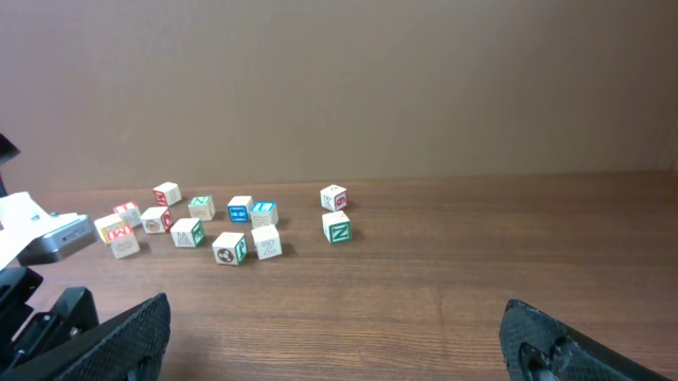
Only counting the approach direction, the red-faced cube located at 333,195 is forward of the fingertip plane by 0.400 m.
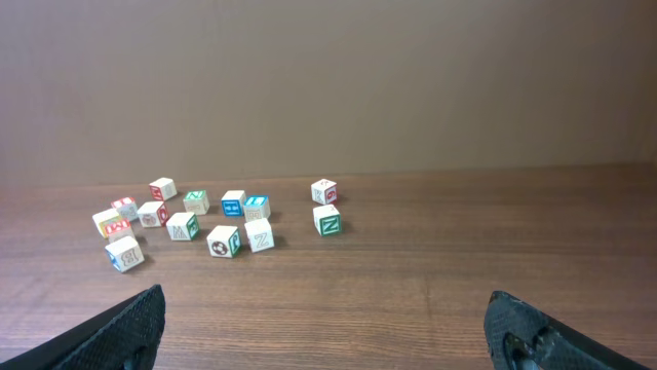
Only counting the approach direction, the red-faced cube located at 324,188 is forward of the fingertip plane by 0.401 m.
